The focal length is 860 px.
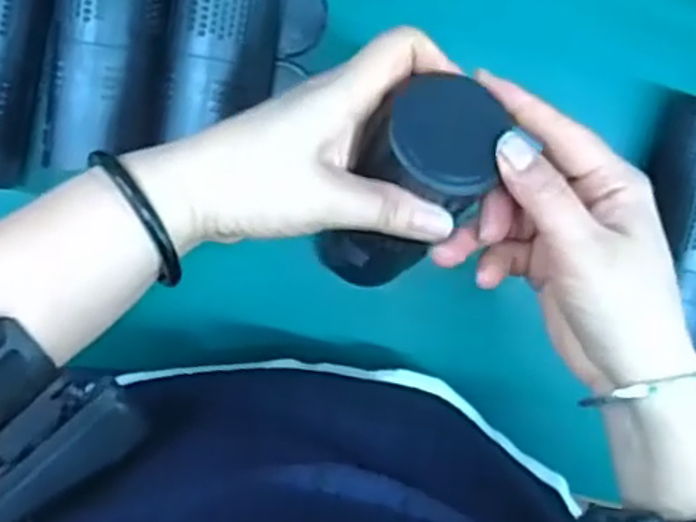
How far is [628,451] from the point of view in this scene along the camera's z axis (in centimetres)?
35.8

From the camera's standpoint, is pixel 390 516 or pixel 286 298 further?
pixel 286 298

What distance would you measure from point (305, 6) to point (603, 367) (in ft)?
0.932

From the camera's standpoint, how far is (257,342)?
0.532 meters

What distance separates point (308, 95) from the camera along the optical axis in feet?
1.153

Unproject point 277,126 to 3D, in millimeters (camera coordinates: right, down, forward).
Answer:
(-28, -55, 347)

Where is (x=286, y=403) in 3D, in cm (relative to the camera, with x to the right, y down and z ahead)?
(-2.7, 6.4, 40.2)

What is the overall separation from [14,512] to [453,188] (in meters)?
0.208

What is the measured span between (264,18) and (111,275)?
18.4cm

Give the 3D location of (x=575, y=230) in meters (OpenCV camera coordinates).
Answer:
(0.090, -0.012, 0.333)

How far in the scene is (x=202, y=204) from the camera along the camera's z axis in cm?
33.9

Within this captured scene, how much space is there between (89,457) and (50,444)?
1.5 centimetres

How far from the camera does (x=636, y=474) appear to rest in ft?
1.163

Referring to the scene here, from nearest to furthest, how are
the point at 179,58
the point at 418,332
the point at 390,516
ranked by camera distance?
the point at 390,516, the point at 179,58, the point at 418,332

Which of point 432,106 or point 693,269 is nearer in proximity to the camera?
point 432,106

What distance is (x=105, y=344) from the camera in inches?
20.42

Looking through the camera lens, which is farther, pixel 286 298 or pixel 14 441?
pixel 286 298

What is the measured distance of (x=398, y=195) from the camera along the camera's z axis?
0.354 metres

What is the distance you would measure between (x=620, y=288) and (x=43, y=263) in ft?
0.715

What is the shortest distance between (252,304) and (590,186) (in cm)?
24.4

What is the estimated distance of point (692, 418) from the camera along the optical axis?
338 mm

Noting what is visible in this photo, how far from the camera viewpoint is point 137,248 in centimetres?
33.6

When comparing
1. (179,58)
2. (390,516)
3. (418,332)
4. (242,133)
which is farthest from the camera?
(418,332)
